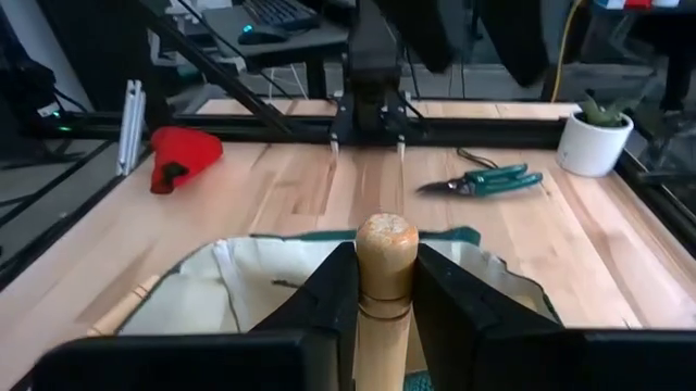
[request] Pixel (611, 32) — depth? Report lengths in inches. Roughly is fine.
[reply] 106 inches
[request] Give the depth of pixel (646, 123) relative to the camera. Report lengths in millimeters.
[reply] 2342 millimeters
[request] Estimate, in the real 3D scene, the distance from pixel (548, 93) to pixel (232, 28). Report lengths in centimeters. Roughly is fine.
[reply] 211 centimeters
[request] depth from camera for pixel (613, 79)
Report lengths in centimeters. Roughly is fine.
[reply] 291 centimeters
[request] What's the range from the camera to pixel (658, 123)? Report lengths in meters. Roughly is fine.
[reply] 2.33 meters
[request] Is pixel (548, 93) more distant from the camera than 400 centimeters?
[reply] nope
